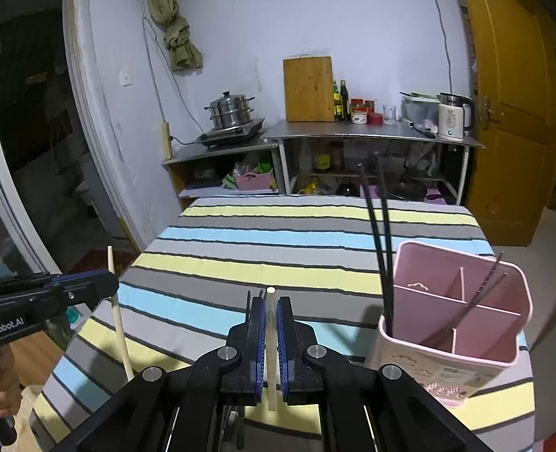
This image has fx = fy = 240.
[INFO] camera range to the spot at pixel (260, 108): 5.0 ft.
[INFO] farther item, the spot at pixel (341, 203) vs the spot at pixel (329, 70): The spot at pixel (329, 70).
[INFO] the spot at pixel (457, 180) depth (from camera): 3.7 ft.
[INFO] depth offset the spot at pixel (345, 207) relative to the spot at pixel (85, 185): -4.5 ft.
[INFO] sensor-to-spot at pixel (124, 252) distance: 5.9 ft.
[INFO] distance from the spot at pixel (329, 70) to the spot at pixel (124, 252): 6.9 ft.
